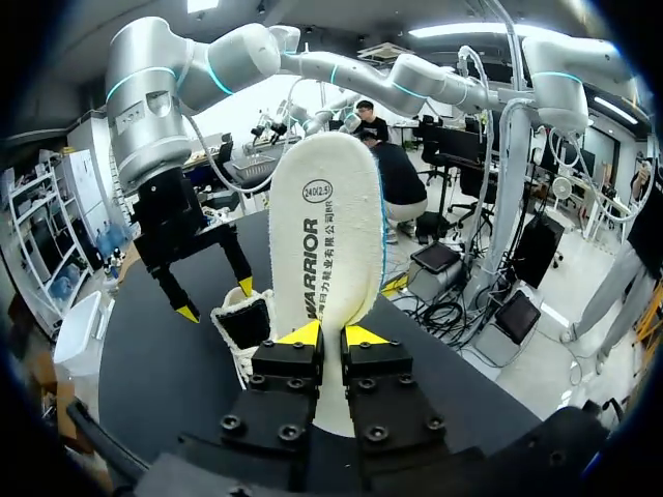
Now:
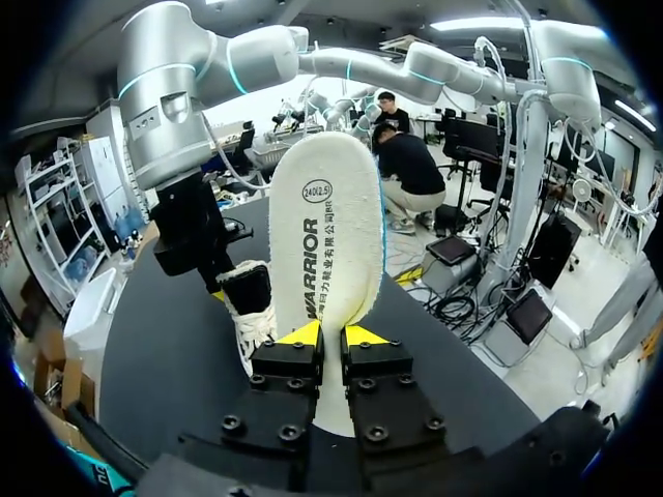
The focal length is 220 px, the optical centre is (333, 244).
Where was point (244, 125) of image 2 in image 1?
[223, 138]
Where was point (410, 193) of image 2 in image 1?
[393, 203]
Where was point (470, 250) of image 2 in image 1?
[455, 256]
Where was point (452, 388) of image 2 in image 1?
[454, 400]
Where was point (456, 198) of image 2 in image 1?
[437, 204]
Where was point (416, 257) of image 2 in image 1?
[400, 265]
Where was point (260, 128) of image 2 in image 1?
[238, 141]
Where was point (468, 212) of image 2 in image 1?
[450, 218]
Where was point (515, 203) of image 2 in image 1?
[499, 208]
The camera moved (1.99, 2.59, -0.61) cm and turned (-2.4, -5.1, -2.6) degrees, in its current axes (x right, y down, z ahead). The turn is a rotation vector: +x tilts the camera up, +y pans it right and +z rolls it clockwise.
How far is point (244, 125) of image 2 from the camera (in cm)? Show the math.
Match in image 1: (223, 138)
Lens distortion: too large to triangulate
Depth ≈ 333.3 cm
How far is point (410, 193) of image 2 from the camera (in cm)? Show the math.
Match in image 1: (393, 203)
Lens distortion: small
With the camera's turn undone = (393, 203) rotated by (2.4, 5.1, 2.6) degrees = (417, 195)
Disparity in x = 417 - 410 = 7 px, too small to triangulate
Depth ≈ 164.8 cm
